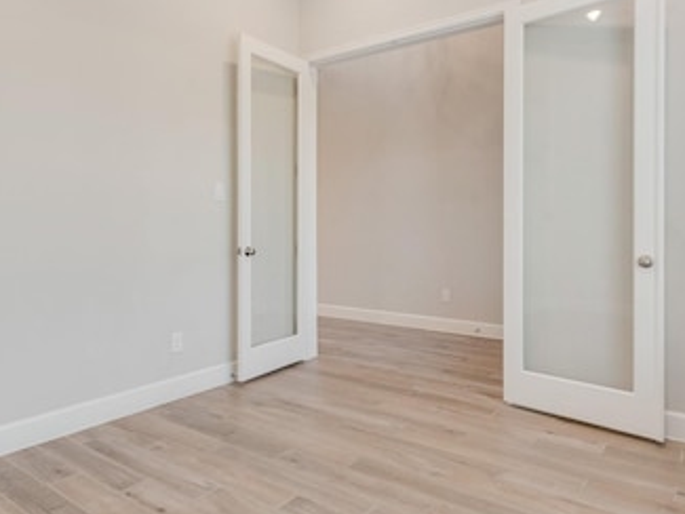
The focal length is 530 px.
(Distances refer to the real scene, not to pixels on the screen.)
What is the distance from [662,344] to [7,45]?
3.53 metres

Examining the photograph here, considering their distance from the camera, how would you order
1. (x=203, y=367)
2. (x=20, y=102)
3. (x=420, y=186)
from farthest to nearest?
(x=420, y=186)
(x=203, y=367)
(x=20, y=102)

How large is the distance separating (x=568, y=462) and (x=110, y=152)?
2796mm

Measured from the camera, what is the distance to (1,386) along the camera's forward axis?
246 centimetres

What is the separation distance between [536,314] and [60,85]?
295 centimetres

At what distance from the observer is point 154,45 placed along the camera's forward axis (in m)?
3.02

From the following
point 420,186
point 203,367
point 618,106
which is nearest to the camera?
point 618,106

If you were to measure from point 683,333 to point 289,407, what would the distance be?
6.97 ft

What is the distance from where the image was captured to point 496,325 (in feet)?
16.5

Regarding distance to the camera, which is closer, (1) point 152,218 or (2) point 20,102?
(2) point 20,102

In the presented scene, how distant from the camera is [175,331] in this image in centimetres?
326

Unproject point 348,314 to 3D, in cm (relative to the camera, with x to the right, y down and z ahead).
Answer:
(3, 63, 595)

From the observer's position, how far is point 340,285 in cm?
603

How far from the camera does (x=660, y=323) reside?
276 cm

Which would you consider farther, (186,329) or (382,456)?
(186,329)

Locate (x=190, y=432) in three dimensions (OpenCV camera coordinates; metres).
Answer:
(-0.81, 0.92, 2.77)

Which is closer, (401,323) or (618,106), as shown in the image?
(618,106)

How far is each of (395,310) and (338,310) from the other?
2.37 feet

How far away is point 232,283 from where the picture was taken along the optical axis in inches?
143

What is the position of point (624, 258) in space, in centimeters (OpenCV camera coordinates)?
(149, -1, 296)

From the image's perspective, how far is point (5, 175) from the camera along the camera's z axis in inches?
94.5

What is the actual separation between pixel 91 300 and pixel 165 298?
482 millimetres

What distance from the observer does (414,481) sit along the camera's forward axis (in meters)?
2.34
